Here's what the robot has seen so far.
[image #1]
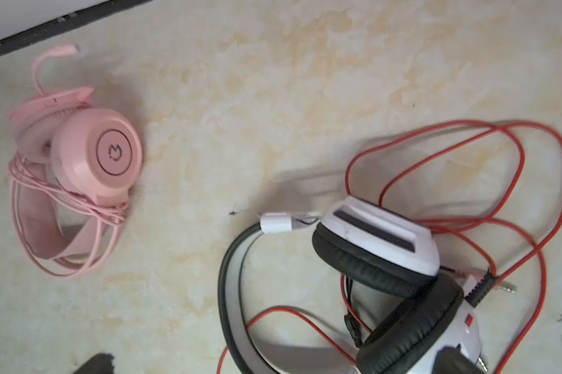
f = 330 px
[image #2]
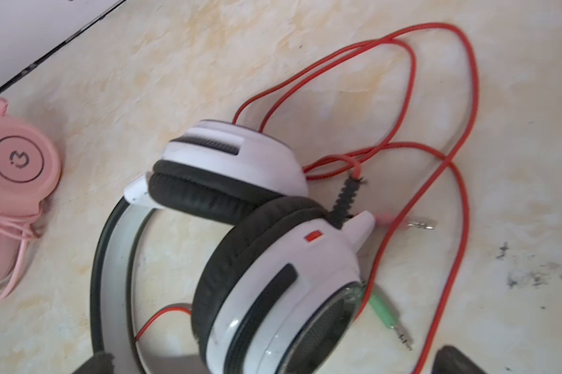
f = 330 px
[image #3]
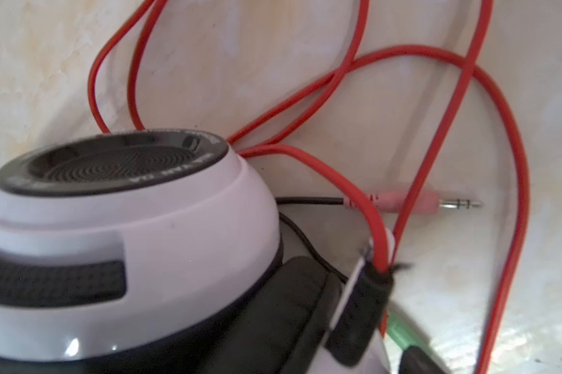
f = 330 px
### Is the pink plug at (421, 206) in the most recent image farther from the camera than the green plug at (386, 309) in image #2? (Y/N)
N

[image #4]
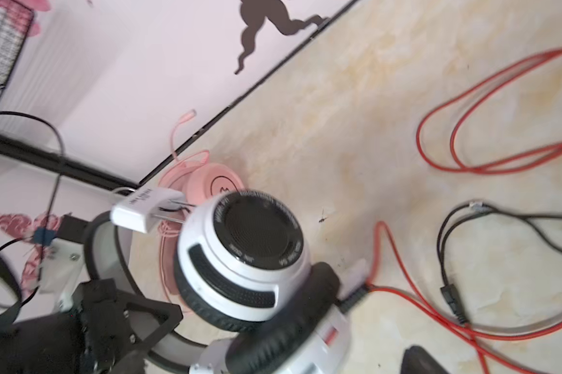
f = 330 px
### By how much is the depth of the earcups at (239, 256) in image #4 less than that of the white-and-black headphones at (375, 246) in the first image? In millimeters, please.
61

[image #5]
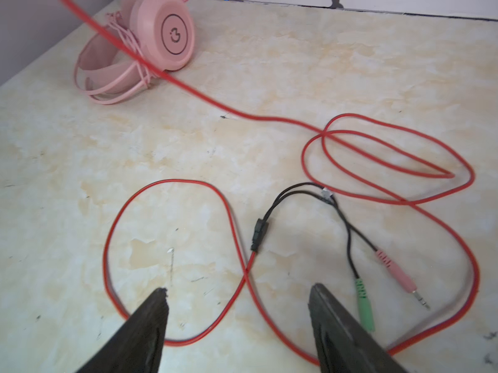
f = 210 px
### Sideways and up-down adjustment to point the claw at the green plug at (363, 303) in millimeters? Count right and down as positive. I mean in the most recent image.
[103, 75]

